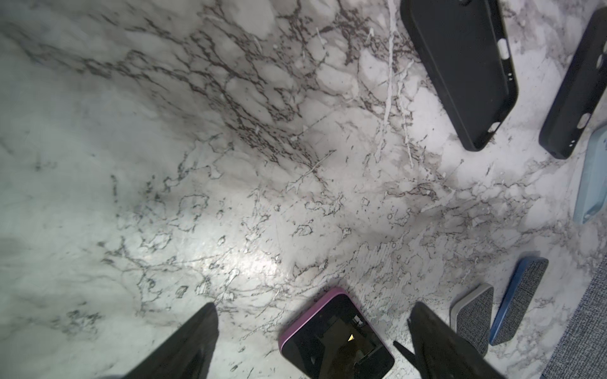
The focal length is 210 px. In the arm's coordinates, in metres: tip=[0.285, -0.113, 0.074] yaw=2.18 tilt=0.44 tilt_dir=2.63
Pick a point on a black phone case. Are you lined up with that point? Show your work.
Black phone case: at (456, 30)
Going straight down, the gripper lands at: (271, 243)
Error right in the image ≈ 0.155 m
Error up in the image ≈ 0.147 m
Image right, in the arm's axes = (cos(yaw), sin(yaw)) = (cos(2.18), sin(2.18)) = (-0.572, 0.820)
Image up, in the arm's axes = (-sin(yaw), cos(yaw)) = (-0.820, -0.572)
Move = error right × image right + error up × image up = 0.155 × (-0.572, 0.820) + 0.147 × (-0.820, -0.572) = (-0.209, 0.043) m
Goal = tip + move = (0.285, -0.113) + (-0.209, 0.043) = (0.076, -0.070) m
Distance to move = √((-0.209)² + 0.043²) = 0.213 m
Lined up (within 0.02 m)? 0.213 ≥ 0.02, so no
